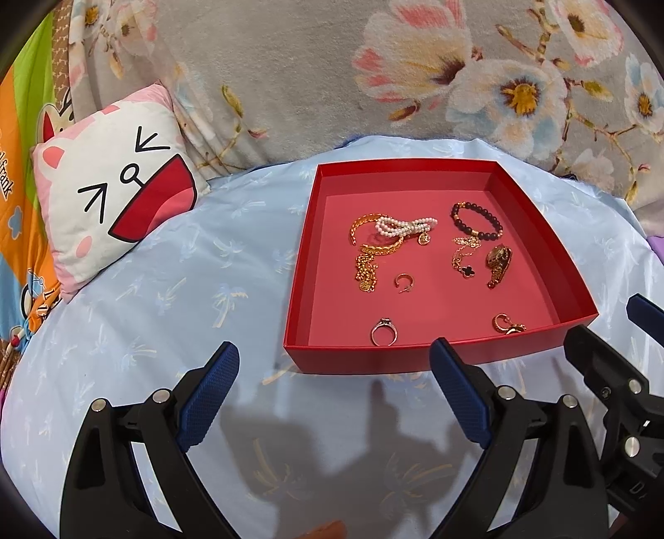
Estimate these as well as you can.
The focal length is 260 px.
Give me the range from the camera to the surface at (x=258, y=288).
~24.8 cm
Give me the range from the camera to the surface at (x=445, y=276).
~22.1 cm
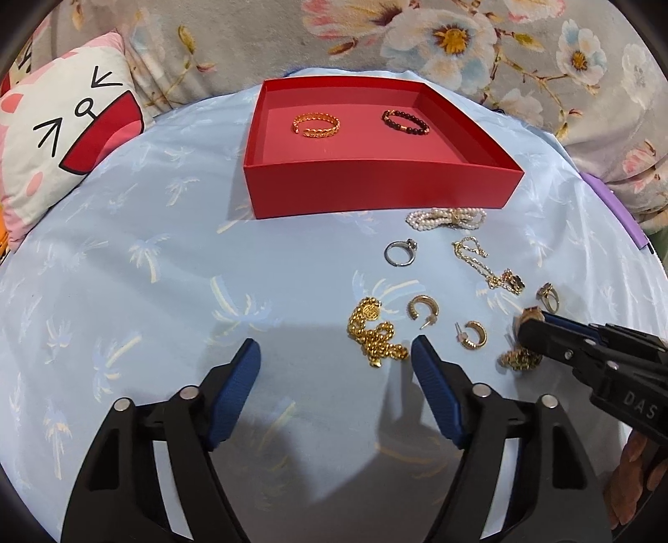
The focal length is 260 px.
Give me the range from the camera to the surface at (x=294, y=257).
~16.4 cm
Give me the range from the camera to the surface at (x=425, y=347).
~10.2 cm
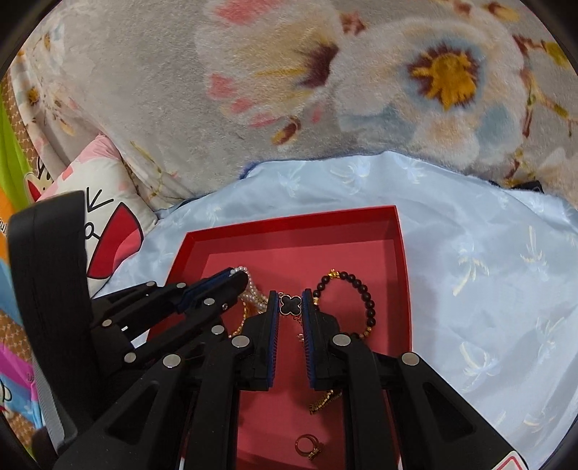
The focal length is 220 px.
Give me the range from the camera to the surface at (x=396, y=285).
~18.2 cm
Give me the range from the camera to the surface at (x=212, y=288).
~14.3 cm
